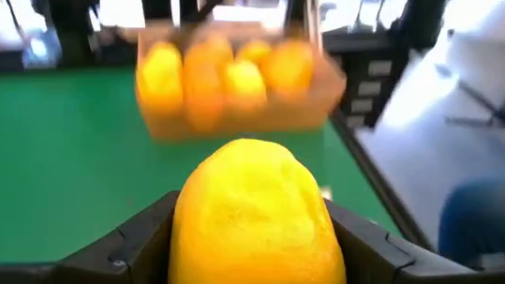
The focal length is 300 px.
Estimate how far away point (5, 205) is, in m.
0.31
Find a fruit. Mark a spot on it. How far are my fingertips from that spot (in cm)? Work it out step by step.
Where the fingertips would meet: pixel (243, 207), depth ≈ 11.0 cm
Fruit: pixel (257, 261), depth ≈ 6.5 cm
Ahead = object depth - fingertip depth = 6.5 - 11.0 = -4.5 cm
Right of the fingertips ≈ -0.1 cm
Down from the fingertips ≈ 0.4 cm
Distance = sqrt(ahead^2 + right^2 + down^2) = sqrt((-4.5)^2 + (-0.1)^2 + 0.4^2) = 4.5 cm
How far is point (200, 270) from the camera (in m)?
0.07
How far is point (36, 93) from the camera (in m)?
0.45
